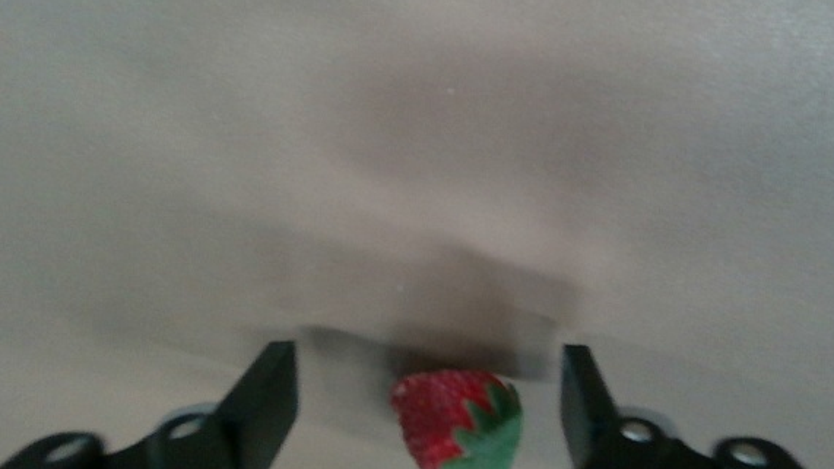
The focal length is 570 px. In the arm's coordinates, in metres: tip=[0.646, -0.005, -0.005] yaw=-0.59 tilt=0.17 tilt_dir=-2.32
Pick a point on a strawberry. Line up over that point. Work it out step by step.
Strawberry: pixel (459, 414)
Spot straight below the gripper: (433, 365)
Offset right in the image ~ 0.008 m
Offset up in the image ~ 0.003 m
Image right, in the arm's axes = (cos(yaw), sin(yaw)) = (cos(-0.59), sin(-0.59)) = (0.831, -0.556)
Image up, in the arm's axes = (-sin(yaw), cos(yaw)) = (0.556, 0.831)
Move = offset right * image right + offset up * image up = 0.008 * (0.831, -0.556) + 0.003 * (0.556, 0.831) = (0.008, -0.002) m
Goal = tip + move = (0.646, -0.005) + (0.008, -0.002) = (0.654, -0.007) m
Length of the move = sqrt(0.008**2 + (-0.002)**2) = 0.008 m
Lined up already (within 0.02 m)? 0.008 < 0.02, so yes
